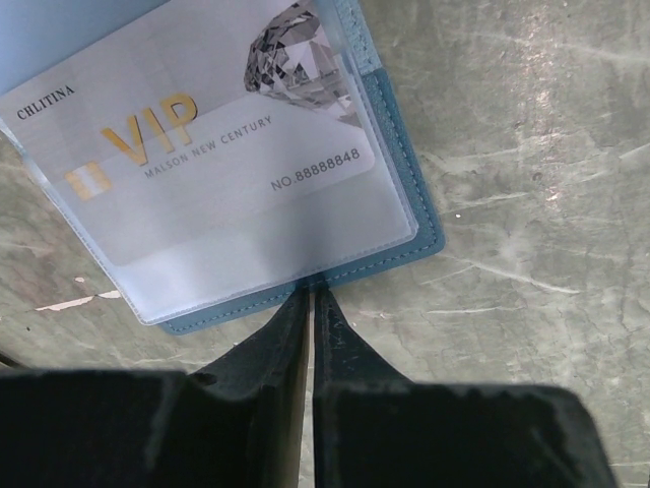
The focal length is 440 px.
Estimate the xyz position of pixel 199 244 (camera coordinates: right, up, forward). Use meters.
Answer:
(-0.037, 0.000, 0.129)

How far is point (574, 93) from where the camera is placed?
0.11 meters

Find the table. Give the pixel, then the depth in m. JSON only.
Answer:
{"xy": [551, 203], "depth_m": 0.129}

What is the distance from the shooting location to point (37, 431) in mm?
31

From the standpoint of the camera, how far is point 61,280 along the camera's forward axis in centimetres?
15.5

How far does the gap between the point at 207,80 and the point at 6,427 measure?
3.62 inches

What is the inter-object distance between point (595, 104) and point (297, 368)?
0.10 meters

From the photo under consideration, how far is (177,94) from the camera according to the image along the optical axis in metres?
0.11

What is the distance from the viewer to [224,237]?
12.8cm

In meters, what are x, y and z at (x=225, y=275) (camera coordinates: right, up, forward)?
(-0.030, -0.009, 0.134)

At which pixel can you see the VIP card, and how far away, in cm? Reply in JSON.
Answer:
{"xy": [207, 153], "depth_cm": 11.5}

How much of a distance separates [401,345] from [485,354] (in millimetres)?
32

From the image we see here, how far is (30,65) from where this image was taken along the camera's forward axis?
0.353 feet

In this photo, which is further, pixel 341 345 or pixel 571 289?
pixel 571 289

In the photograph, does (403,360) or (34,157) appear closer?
(34,157)

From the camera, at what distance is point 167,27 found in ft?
0.33

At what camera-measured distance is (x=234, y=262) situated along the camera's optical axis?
132mm

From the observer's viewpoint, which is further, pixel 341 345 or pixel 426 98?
pixel 426 98

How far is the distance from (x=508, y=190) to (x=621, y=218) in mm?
36

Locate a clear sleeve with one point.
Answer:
[166,280]

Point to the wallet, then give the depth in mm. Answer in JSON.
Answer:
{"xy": [424, 229], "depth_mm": 131}
